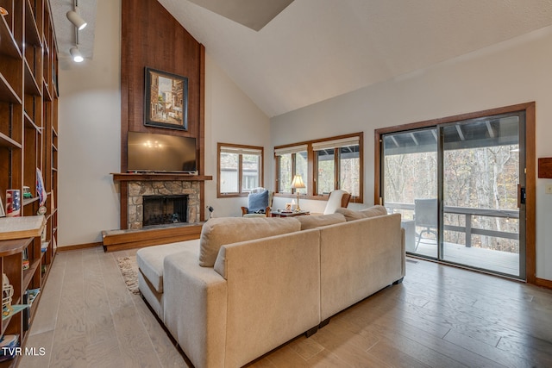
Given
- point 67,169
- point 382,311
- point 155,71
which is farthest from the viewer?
point 155,71

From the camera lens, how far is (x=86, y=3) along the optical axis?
289cm

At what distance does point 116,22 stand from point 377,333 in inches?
245

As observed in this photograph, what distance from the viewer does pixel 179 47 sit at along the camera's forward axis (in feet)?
17.8

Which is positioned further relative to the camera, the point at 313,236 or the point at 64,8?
the point at 64,8

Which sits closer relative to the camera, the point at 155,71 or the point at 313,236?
the point at 313,236

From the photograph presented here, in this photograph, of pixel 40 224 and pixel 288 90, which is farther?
pixel 288 90

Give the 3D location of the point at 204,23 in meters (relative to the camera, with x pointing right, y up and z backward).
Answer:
(-1.42, 3.19, -5.06)

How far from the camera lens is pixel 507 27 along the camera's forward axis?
114 inches

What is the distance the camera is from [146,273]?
221cm

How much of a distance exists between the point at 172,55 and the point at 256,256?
17.4 ft

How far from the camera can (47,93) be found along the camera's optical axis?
2959 millimetres

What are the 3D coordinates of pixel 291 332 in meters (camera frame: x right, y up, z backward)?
(0.11, -1.04, -1.78)

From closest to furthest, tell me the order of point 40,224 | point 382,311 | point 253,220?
point 40,224 < point 253,220 < point 382,311

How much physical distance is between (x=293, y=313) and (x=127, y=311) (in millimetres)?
1539

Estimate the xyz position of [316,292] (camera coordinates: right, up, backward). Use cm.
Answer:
(31, -83, -194)

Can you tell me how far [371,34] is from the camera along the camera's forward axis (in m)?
3.67

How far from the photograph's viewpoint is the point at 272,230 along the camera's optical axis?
181 centimetres

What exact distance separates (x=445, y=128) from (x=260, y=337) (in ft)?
12.0

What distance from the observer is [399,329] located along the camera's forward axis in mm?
2002

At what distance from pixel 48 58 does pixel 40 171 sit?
149 cm

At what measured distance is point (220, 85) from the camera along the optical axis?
19.9 ft

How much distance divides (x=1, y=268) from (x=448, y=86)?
4.65 meters
